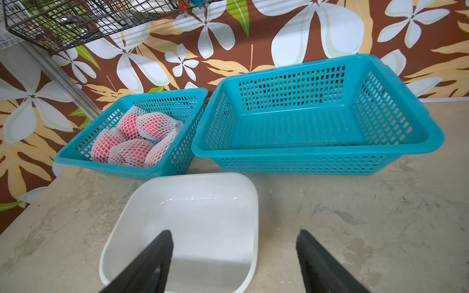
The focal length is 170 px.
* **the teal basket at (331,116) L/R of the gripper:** right
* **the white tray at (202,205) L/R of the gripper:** left
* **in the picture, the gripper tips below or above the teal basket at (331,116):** below
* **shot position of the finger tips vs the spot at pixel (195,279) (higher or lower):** higher
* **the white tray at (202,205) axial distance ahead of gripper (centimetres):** 18.5
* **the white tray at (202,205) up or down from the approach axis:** down
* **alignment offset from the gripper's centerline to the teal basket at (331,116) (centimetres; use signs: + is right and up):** 23.5, -3.2
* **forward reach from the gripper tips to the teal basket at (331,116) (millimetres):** 328
